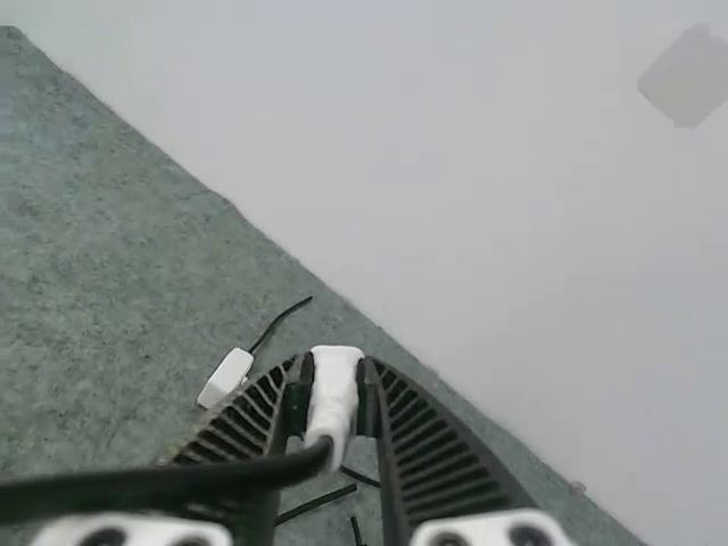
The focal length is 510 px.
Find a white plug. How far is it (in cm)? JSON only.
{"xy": [334, 397], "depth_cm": 11.5}
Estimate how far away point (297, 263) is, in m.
0.58
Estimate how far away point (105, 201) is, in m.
0.50
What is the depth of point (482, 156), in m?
0.46
